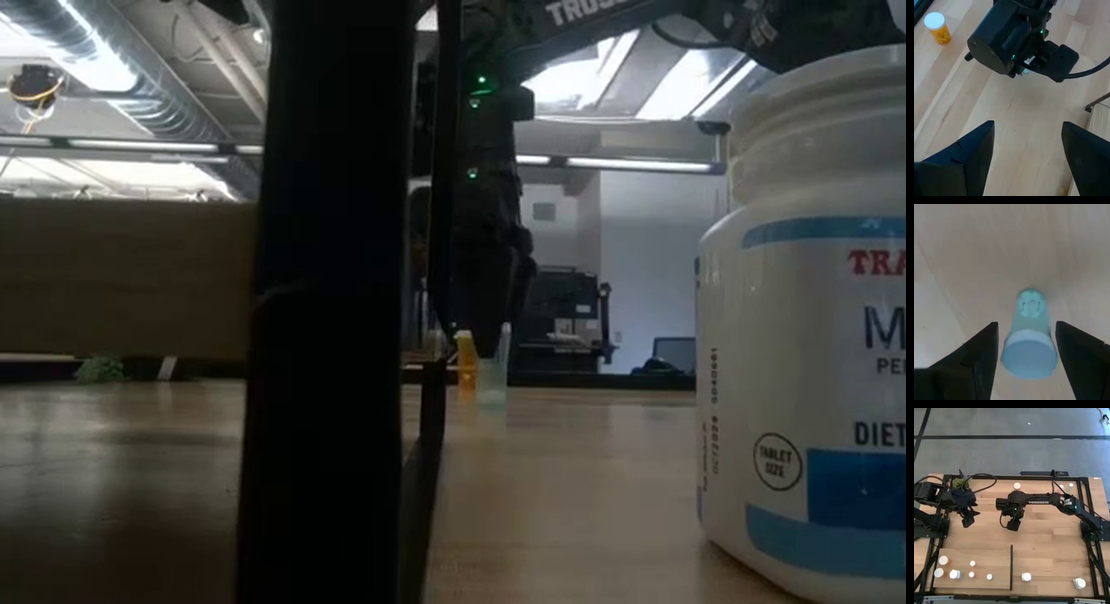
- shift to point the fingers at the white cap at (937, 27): Left by 181 millimeters, then up by 75 millimeters.
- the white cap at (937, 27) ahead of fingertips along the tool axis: 328 millimeters.
